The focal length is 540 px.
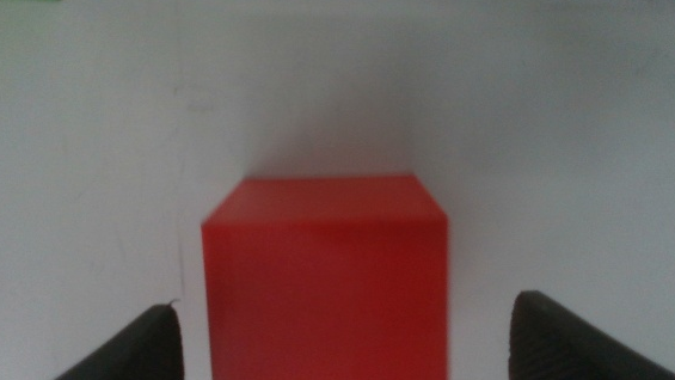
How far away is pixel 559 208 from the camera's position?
0.505 feet

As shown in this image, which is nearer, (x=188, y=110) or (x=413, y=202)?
(x=413, y=202)

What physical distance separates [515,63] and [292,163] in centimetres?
6.6

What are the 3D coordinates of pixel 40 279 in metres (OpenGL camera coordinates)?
(-0.089, -0.027, -0.161)

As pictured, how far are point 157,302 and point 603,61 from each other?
144 millimetres

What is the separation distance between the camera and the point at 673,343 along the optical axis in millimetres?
161

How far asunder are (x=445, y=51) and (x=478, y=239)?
0.053 metres

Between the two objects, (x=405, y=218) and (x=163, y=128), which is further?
(x=163, y=128)

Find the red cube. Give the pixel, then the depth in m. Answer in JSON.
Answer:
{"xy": [324, 295], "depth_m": 0.115}

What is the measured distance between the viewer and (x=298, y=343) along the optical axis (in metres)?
0.116

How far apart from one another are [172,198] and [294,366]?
0.212ft

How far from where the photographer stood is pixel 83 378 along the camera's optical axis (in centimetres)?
8.3

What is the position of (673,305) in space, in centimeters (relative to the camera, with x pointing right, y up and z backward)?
(9.8, -3.4, -15.9)

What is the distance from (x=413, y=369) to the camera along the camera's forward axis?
12.0 centimetres

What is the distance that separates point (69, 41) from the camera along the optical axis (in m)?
0.148

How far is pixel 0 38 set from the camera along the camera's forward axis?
0.486ft

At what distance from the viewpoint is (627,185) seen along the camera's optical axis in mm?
152
